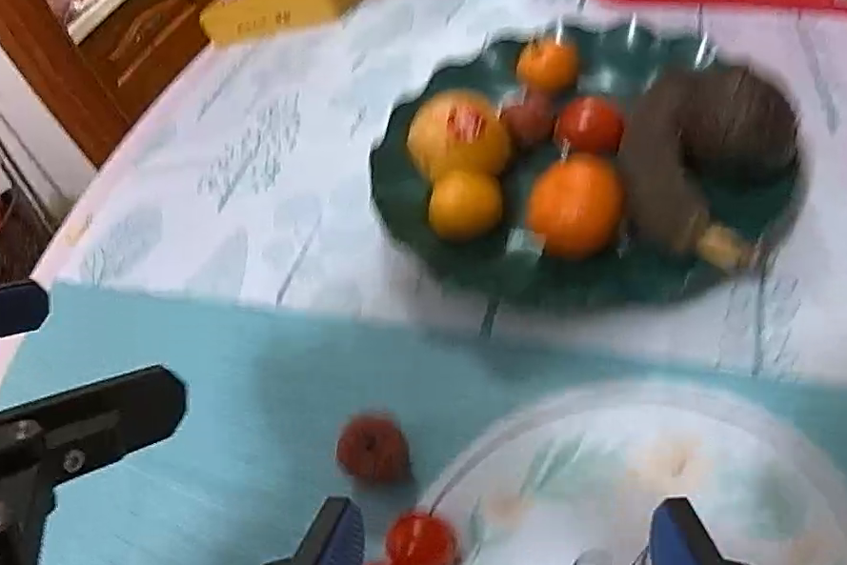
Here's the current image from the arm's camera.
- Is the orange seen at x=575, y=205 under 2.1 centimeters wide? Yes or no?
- No.
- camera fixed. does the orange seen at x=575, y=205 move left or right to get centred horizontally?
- Left.
